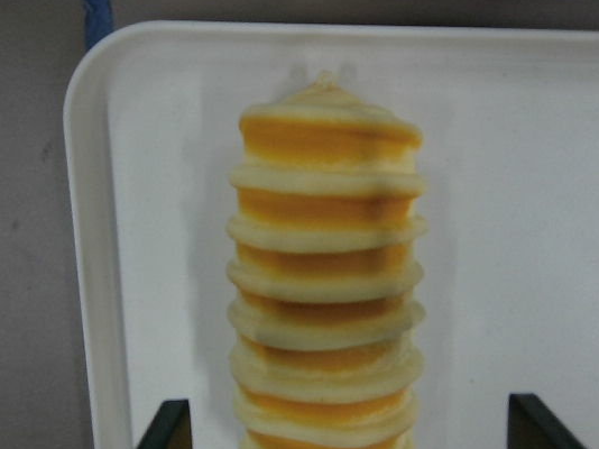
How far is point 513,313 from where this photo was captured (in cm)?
20.5

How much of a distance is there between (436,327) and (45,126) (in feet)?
0.54

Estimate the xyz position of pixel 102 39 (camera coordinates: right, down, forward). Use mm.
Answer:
(-68, -64, 180)

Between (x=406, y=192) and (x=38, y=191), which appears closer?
(x=406, y=192)

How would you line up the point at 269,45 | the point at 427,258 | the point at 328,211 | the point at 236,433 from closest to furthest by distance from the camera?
the point at 328,211, the point at 269,45, the point at 427,258, the point at 236,433

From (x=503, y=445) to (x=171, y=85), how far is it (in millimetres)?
197

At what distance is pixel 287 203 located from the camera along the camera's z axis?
15.2cm

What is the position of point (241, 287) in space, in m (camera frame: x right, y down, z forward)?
(-0.019, 0.020, 0.168)

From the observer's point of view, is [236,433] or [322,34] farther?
[236,433]

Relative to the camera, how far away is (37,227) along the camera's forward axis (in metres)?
0.20

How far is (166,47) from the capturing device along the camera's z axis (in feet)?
0.58

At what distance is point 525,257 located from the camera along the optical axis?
0.651 feet

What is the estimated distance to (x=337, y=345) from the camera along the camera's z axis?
0.16 metres

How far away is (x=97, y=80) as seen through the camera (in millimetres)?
177

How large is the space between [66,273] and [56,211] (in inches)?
0.97

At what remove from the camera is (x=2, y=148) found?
0.19 m

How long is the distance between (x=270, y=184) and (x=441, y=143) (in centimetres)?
7.1

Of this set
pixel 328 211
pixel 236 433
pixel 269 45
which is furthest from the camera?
pixel 236 433

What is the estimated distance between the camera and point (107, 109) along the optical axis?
18.4 centimetres

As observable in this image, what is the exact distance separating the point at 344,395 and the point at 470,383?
7.4 cm

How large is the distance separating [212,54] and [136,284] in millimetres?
91

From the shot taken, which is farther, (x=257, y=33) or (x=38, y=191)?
(x=38, y=191)

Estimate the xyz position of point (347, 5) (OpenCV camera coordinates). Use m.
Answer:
(0.016, -0.075, 0.177)
